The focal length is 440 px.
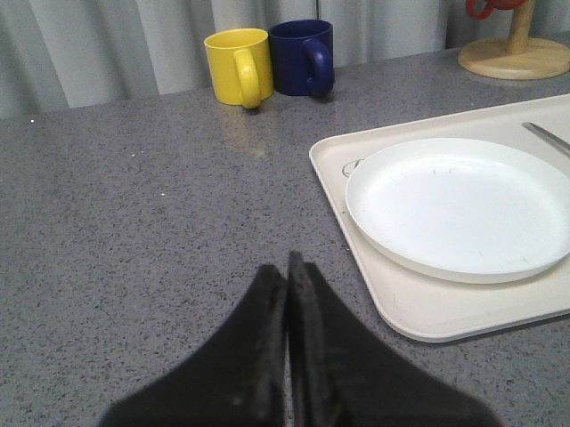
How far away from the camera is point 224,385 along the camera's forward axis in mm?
65

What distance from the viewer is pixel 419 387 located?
64mm

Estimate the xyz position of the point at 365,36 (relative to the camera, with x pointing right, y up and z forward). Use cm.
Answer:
(12.6, 24.7, 69.2)

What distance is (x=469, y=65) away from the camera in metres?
0.621

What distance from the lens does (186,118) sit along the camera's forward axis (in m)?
0.593

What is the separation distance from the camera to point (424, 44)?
69.1cm

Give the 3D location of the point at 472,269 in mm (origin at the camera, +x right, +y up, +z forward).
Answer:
(135, -55, 319)

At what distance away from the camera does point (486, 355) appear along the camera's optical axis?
0.879 ft

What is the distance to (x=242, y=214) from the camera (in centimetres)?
40.6

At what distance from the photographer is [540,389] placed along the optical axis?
9.74 inches

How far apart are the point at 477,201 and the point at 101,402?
324 mm

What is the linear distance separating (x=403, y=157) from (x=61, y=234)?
0.336m

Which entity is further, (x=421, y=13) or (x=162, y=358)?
(x=421, y=13)

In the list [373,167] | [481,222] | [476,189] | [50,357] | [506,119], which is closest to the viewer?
[50,357]

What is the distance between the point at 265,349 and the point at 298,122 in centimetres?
48.6

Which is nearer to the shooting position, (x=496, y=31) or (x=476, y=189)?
(x=476, y=189)

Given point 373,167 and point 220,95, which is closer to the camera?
point 373,167

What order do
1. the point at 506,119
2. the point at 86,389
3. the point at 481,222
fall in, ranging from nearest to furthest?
the point at 86,389
the point at 481,222
the point at 506,119

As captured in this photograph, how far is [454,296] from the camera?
30.4 centimetres

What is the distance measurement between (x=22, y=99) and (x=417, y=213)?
0.623 metres

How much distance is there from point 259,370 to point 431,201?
1.134ft

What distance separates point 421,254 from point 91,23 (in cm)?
55.2

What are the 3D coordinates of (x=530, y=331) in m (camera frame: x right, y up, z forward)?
(0.154, -0.087, 0.278)
